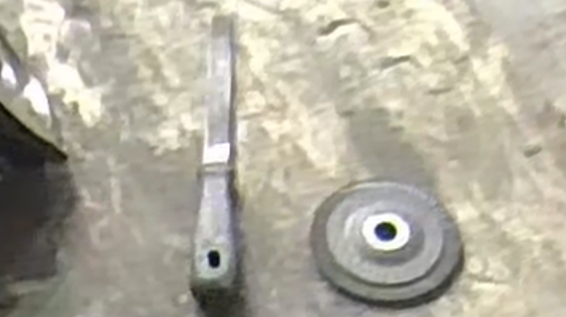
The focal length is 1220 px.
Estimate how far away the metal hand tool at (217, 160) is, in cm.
85.5
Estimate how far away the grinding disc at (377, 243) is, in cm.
81.3
